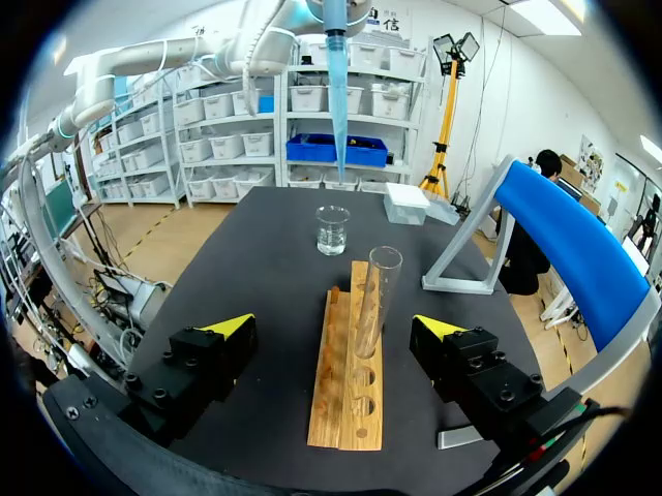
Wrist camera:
Depth to the test tube at (374, 300), please. (in m) Format: JSON
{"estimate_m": 0.14}
Depth to pixel (192, 315), please. (in m) Format: JSON
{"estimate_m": 0.30}
Depth to pixel (329, 142), please. (in m) Format: JSON
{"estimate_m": 1.96}
Depth to pixel (493, 134), please. (in m) Format: JSON
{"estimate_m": 1.85}
Depth to pixel (305, 67), please. (in m) Format: JSON
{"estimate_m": 1.30}
Depth to pixel (478, 163), please. (in m) Format: JSON
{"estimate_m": 2.09}
Does pixel (375, 194) lie farther from the camera than pixel (198, 131)? Format: JSON
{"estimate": false}
Can you estimate how far pixel (493, 134) is from the test tube at (374, 300), in m? Format: JSON
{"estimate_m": 2.84}
